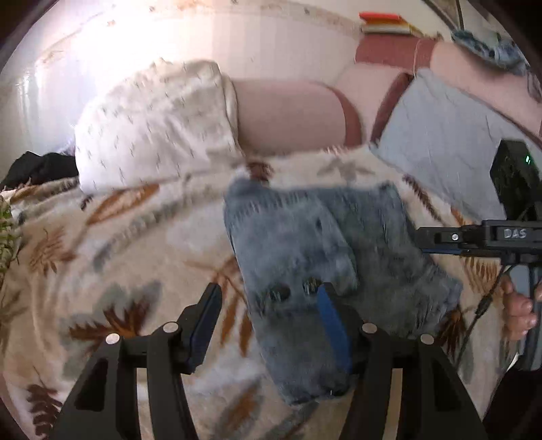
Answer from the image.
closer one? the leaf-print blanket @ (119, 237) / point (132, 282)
Point (132, 282)
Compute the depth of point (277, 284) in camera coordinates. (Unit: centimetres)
15.3 cm
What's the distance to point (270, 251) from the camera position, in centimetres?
17.1 cm
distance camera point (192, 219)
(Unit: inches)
11.1 in
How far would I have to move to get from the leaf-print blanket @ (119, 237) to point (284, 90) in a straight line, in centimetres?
54.2 cm
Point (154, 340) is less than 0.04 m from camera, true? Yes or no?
No
